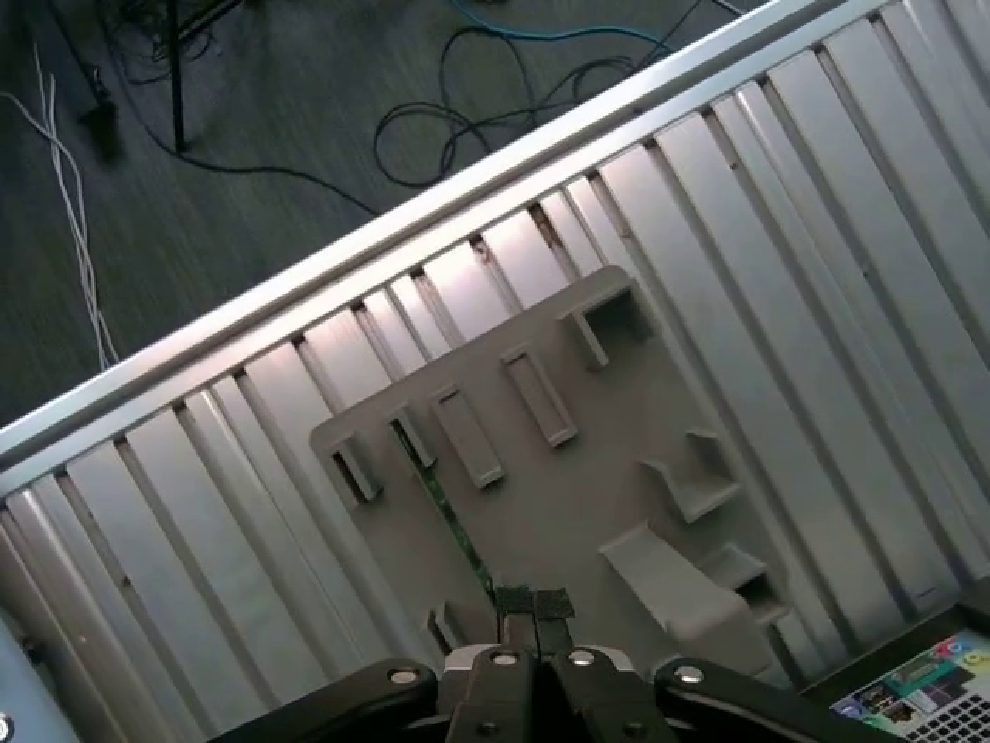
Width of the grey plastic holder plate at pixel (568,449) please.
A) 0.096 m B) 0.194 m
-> B
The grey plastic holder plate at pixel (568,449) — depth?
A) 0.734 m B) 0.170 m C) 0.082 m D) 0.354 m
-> D
